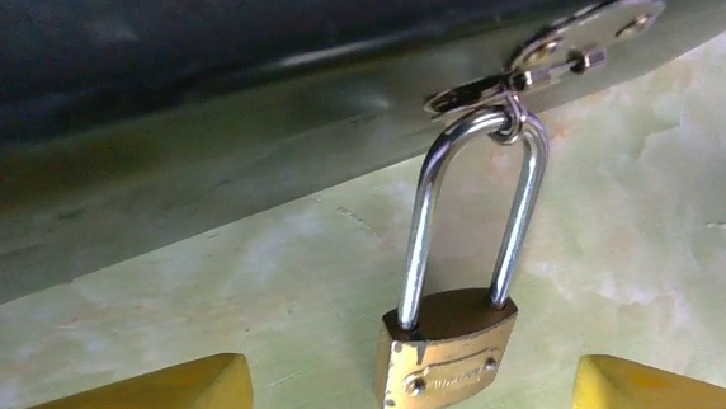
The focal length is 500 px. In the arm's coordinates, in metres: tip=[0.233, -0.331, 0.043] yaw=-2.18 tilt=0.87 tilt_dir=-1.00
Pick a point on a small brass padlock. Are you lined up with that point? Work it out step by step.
Small brass padlock: at (444, 352)
Spot straight below the gripper: (402, 348)
Gap right in the picture ≈ 0.010 m
Gap up in the picture ≈ 0.000 m
Picture right, in the arm's axes = (cos(yaw), sin(yaw)) = (cos(-2.18), sin(-2.18)) = (-0.572, -0.820)
Picture up, in the arm's axes = (-sin(yaw), cos(yaw)) = (0.820, -0.572)
Move = gap right × picture right + gap up × picture up = 0.010 × (-0.572, -0.820) + 0.000 × (0.820, -0.572) = (-0.006, -0.008) m
Target = tip + move = (0.233, -0.331) + (-0.006, -0.008) = (0.227, -0.339) m
Distance to move = √((-0.006)² + (-0.008)²) = 0.010 m
Lined up (within 0.02 m)? 0.010 < 0.02, so yes
